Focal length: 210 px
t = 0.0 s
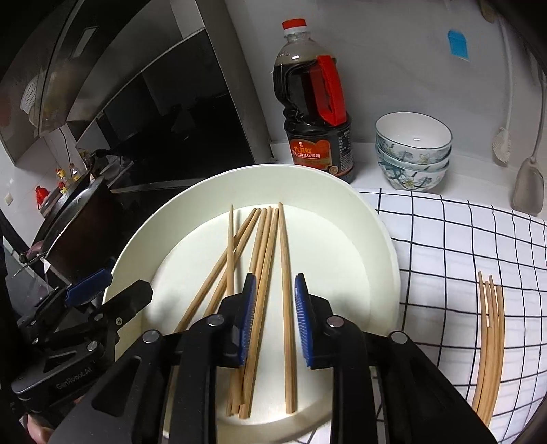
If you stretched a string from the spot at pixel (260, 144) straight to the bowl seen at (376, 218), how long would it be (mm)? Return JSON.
{"estimate_mm": 290}
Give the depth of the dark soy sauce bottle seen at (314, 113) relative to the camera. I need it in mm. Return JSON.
{"estimate_mm": 242}
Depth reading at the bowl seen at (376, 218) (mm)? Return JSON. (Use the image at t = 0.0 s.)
{"estimate_mm": 150}
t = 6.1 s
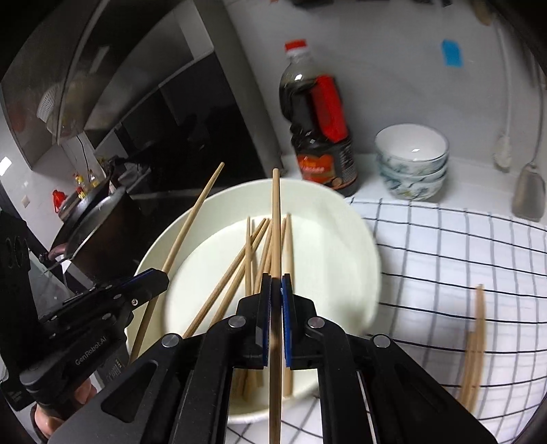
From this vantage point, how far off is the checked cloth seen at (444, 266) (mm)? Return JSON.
{"estimate_mm": 194}
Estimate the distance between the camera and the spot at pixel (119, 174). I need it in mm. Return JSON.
{"estimate_mm": 906}
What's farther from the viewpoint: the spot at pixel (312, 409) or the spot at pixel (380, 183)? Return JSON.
{"estimate": "spot at pixel (380, 183)"}
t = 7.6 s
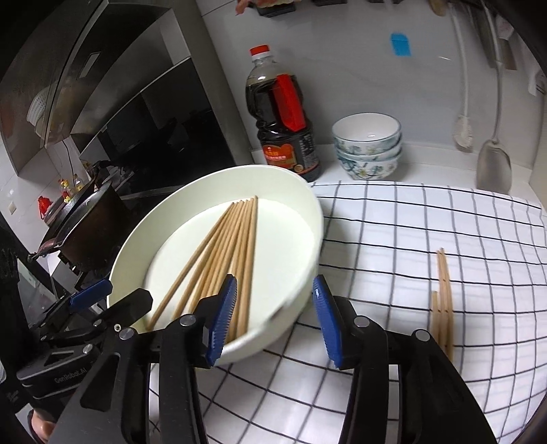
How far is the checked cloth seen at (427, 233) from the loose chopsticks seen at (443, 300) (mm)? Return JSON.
{"estimate_mm": 101}
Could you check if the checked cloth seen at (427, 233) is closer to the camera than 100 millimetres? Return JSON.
{"estimate": false}
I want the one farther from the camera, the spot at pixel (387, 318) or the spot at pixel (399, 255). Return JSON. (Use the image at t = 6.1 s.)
{"estimate": "spot at pixel (399, 255)"}
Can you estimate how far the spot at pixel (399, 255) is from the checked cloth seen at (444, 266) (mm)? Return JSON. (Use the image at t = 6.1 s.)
{"estimate_mm": 64}
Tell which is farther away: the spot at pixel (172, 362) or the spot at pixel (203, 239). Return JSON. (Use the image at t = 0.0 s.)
{"estimate": "spot at pixel (203, 239)"}
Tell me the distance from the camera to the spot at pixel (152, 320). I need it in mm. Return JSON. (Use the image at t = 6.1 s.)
{"estimate_mm": 228}
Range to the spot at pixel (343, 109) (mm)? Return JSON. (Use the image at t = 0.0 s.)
{"estimate_mm": 225}
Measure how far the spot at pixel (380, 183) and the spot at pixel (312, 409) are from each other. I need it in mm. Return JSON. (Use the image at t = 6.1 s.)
{"estimate_mm": 350}
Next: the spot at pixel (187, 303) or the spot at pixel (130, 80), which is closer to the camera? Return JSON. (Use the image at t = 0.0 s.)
{"estimate": "spot at pixel (187, 303)"}
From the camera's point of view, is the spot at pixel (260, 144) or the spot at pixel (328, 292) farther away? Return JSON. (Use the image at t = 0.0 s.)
{"estimate": "spot at pixel (260, 144)"}
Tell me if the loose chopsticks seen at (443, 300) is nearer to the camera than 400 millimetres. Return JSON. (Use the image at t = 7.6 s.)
{"estimate": true}
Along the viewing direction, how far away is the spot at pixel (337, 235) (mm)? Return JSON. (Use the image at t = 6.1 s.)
{"estimate_mm": 247}
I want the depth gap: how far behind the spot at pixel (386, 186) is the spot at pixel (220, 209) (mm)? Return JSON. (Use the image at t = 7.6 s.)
{"estimate_mm": 62}
